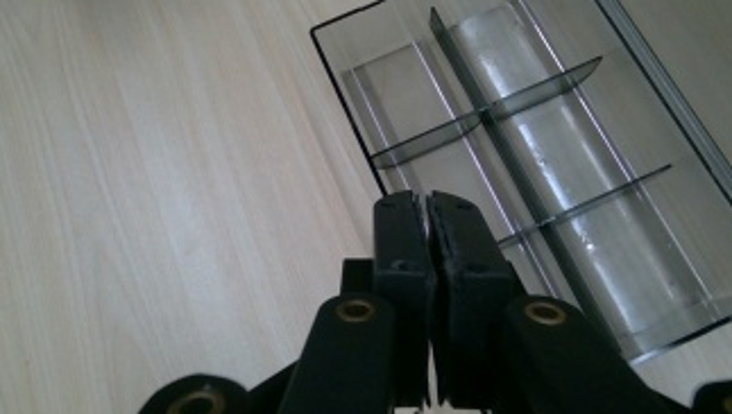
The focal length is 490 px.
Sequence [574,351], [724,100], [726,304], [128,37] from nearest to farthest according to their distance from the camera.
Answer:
1. [574,351]
2. [726,304]
3. [724,100]
4. [128,37]

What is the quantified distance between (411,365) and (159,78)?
0.829ft

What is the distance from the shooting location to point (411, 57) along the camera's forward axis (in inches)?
10.25

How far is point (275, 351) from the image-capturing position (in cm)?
23.4

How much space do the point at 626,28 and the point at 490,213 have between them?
0.331ft

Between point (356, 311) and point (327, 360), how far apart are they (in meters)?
0.014

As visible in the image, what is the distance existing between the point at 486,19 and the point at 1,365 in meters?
0.305

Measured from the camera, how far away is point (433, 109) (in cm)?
25.2

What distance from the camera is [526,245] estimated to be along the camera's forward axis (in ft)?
0.762

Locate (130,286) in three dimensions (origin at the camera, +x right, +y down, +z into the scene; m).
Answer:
(-0.119, 0.040, 0.249)

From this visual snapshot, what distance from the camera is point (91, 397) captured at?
0.238 metres

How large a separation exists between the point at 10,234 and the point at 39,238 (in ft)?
0.057

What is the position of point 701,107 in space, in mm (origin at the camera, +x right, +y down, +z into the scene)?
(166, -49, 239)

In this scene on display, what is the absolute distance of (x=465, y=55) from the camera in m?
0.257

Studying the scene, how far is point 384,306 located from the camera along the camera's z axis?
74 mm

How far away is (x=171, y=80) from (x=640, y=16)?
257 mm

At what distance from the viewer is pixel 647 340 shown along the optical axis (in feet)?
0.713

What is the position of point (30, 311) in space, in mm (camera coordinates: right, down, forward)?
(-170, 53, 251)

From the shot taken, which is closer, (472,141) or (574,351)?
(574,351)

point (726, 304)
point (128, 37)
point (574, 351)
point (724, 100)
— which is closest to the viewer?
point (574, 351)

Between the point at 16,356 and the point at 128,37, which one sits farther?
the point at 128,37

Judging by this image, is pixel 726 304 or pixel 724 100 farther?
pixel 724 100

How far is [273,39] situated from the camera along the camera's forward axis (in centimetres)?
27.5
